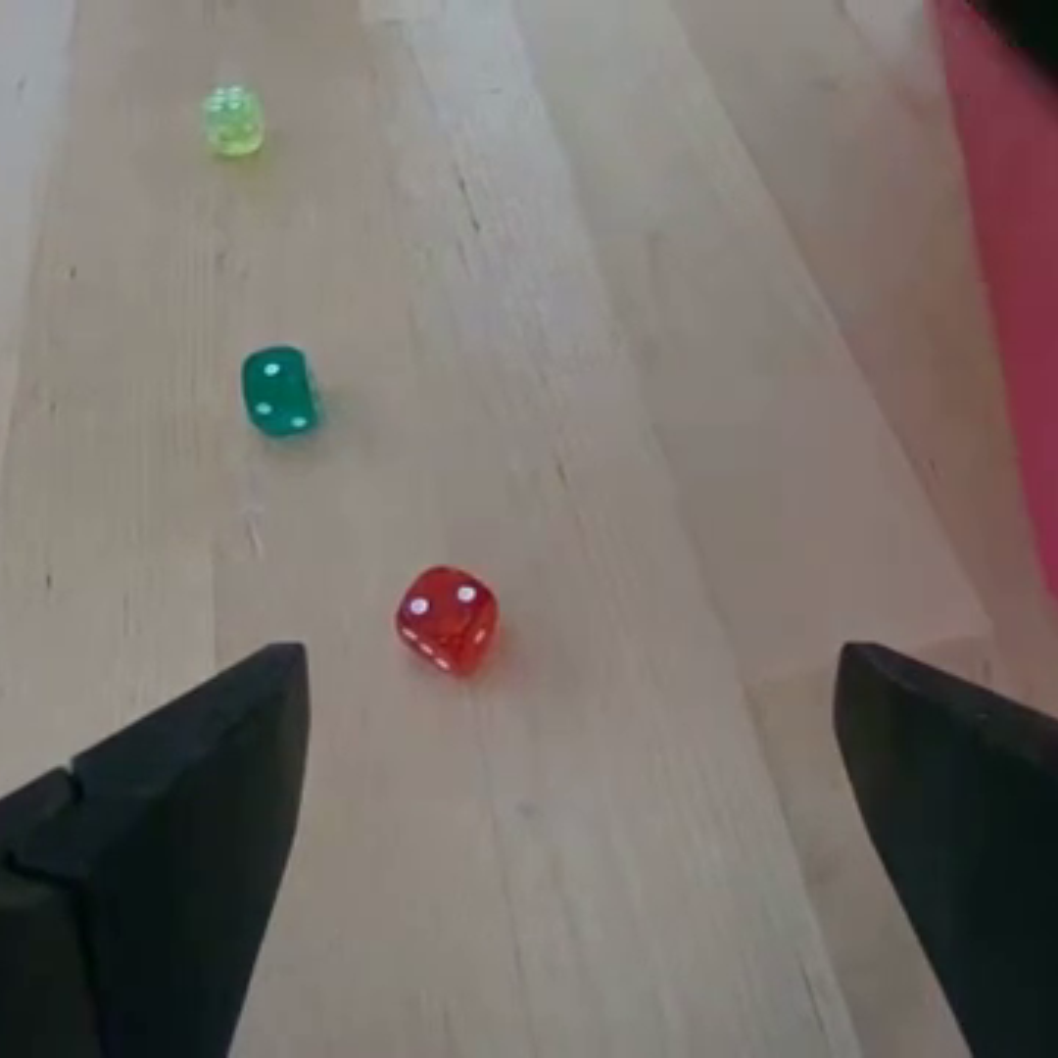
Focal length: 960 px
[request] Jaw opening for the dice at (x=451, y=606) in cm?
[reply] 1.7 cm
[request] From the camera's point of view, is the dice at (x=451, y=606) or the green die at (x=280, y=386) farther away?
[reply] The green die
